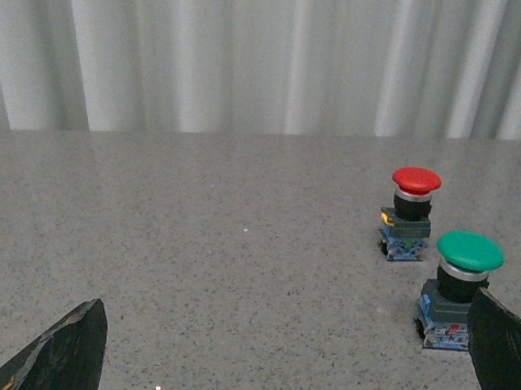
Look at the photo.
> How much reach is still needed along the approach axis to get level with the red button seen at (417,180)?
24.4 centimeters or so.
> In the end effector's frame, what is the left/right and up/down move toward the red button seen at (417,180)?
Move the gripper 13.5 centimeters right and 8.2 centimeters down.
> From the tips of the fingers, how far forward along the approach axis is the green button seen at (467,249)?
Close to 14.1 centimeters.
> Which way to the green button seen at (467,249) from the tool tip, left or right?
Right.
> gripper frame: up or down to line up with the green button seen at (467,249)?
You'd move down.
